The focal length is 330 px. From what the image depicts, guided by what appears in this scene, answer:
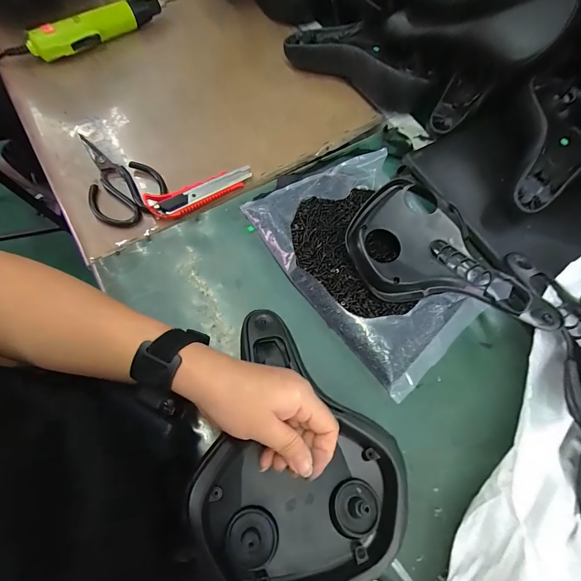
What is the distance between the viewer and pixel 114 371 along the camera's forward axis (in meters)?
0.273

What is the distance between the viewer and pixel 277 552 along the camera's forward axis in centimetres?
26.0

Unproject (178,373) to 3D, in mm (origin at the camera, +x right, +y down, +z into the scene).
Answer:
(-85, 63, 246)

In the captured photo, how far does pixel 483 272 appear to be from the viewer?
1.276 feet

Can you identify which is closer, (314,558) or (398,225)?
(314,558)

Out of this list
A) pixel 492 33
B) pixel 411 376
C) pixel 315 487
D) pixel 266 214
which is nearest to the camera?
pixel 315 487

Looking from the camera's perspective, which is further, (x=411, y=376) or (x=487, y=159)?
(x=487, y=159)

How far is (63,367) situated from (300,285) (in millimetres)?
255

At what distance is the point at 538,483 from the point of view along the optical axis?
0.966 feet

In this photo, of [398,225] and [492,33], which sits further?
[492,33]

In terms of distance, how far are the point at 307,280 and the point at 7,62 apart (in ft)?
1.900

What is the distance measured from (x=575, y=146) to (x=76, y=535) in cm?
73.4

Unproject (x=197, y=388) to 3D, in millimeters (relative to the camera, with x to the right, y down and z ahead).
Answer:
(-69, 73, 243)

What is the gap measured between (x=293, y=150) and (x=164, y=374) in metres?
0.540

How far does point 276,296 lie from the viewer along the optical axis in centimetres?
41.4

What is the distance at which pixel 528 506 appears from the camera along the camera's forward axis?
282mm

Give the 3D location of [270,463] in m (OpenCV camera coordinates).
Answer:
(-0.017, 0.140, 0.266)

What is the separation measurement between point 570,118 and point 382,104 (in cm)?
26.8

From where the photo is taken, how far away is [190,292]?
16.21 inches

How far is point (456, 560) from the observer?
0.301 m

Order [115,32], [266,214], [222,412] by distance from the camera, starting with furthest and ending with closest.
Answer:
[115,32]
[266,214]
[222,412]

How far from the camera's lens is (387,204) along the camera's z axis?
41.3 cm

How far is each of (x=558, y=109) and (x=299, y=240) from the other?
0.435 meters
